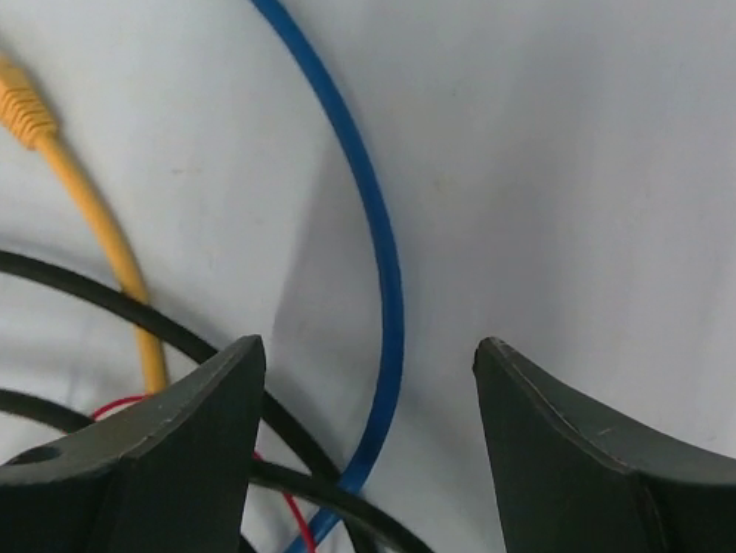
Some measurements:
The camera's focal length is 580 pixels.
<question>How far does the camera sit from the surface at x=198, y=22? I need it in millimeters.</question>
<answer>~166 mm</answer>
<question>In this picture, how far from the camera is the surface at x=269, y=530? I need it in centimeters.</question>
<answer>~16.6 cm</answer>
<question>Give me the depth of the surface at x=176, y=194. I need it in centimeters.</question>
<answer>~16.9 cm</answer>
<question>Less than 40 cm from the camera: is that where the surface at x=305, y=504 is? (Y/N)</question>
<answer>Y</answer>
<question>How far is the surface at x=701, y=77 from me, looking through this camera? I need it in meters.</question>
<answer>~0.140 m</answer>
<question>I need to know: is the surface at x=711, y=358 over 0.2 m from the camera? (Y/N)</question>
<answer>N</answer>
